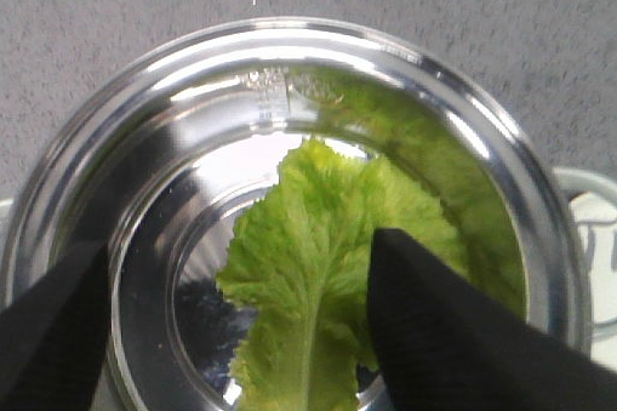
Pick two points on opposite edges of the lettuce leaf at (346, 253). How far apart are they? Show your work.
Actual span ≈ 14.2 cm
Opposite edges: (239, 399), (405, 173)
Apparent span = √((405 − 239)² + (399 − 173)²) = 280 px
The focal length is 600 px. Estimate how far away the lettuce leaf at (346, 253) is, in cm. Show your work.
Depth = focal length × actual span ÷ apparent span = 600 × 14.2 ÷ 280 = 30.4 cm
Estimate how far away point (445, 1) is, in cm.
45.8
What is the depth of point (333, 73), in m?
0.299
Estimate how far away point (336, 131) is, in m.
0.339
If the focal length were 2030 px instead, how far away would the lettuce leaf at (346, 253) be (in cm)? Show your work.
Depth = focal length × actual span ÷ apparent span = 2030 × 14.2 ÷ 280 = 103.0 cm
